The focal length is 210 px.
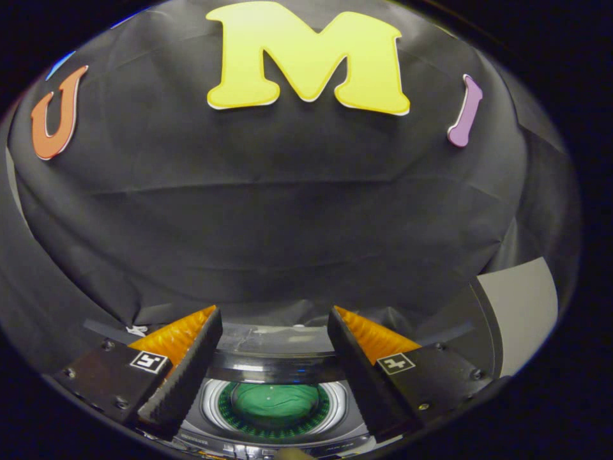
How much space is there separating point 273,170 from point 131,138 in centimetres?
26.0

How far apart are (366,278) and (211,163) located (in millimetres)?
483

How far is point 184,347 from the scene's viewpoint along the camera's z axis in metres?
0.076

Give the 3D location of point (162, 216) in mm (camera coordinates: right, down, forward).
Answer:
(-277, -31, 327)

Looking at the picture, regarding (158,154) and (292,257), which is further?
(292,257)

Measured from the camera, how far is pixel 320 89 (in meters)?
0.229

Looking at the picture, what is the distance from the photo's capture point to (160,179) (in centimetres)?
27.6

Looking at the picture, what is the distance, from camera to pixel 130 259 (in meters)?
0.375

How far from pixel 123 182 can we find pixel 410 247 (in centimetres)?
69.0

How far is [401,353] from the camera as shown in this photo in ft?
0.240

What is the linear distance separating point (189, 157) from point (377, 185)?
1.122ft

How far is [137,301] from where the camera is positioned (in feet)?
1.325

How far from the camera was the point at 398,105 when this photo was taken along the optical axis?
261 millimetres

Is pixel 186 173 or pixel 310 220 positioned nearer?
pixel 186 173

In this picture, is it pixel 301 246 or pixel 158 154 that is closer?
pixel 158 154

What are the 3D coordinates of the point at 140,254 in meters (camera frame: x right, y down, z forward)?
(-0.396, 0.068, 0.373)

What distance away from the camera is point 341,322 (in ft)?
0.412
